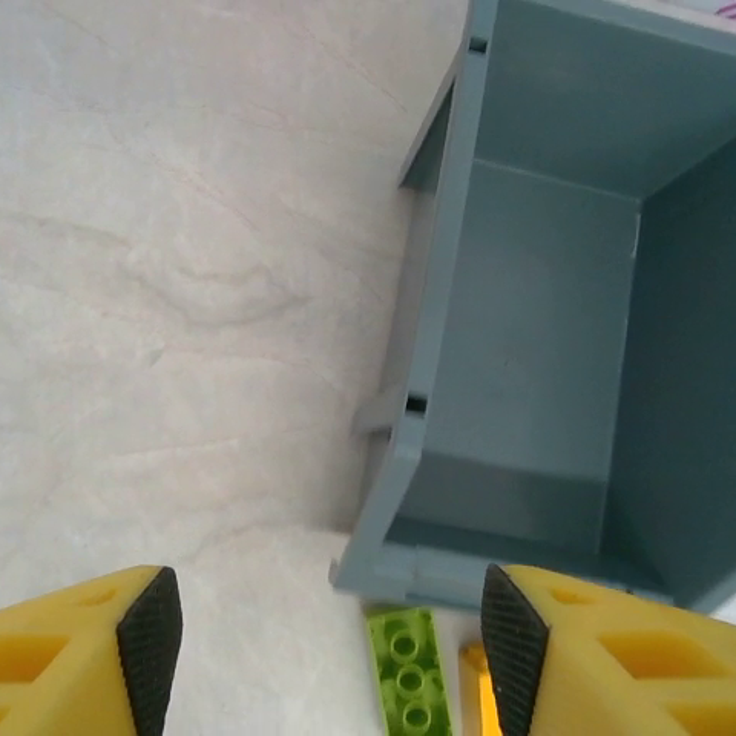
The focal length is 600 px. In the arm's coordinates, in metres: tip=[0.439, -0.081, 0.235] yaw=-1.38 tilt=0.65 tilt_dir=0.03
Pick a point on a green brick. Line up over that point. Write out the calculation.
Green brick: pixel (408, 675)
Going straight down, the gripper lands at: (275, 520)
Offset right in the image ~ 0.063 m
Offset up in the image ~ -0.070 m
Image right, in the arm's axes = (cos(yaw), sin(yaw)) = (cos(-1.38), sin(-1.38)) = (0.190, -0.982)
Image up, in the arm's axes = (-sin(yaw), cos(yaw)) = (0.982, 0.190)
Move = offset right * image right + offset up * image up = 0.063 * (0.190, -0.982) + (-0.070) * (0.982, 0.190) = (-0.057, -0.075) m
New position = tip + move = (0.439, -0.081) + (-0.057, -0.075) = (0.382, -0.156) m
Length of the move = sqrt((-0.057)**2 + (-0.075)**2) = 0.094 m
Lined up already (within 0.02 m)? 0.094 >= 0.02, so no
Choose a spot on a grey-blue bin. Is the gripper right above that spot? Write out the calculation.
Grey-blue bin: pixel (612, 307)
Going straight down, the gripper lands at: (275, 520)
Offset right in the image ~ 0.184 m
Offset up in the image ~ 0.112 m
Image right, in the arm's axes = (cos(yaw), sin(yaw)) = (cos(-1.38), sin(-1.38)) = (0.190, -0.982)
Image up, in the arm's axes = (-sin(yaw), cos(yaw)) = (0.982, 0.190)
Move = offset right * image right + offset up * image up = 0.184 * (0.190, -0.982) + 0.112 * (0.982, 0.190) = (0.145, -0.159) m
New position = tip + move = (0.439, -0.081) + (0.145, -0.159) = (0.584, -0.240) m
Length of the move = sqrt(0.145**2 + (-0.159)**2) = 0.215 m
Lined up (within 0.02 m)? 0.215 >= 0.02, so no
